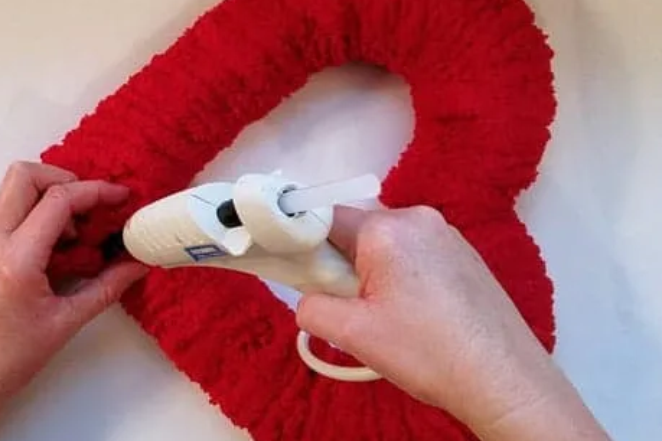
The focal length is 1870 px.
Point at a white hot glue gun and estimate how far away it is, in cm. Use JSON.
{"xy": [258, 239], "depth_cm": 103.5}
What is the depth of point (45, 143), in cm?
128.1
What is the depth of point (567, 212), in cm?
124.5
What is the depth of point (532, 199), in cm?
124.7
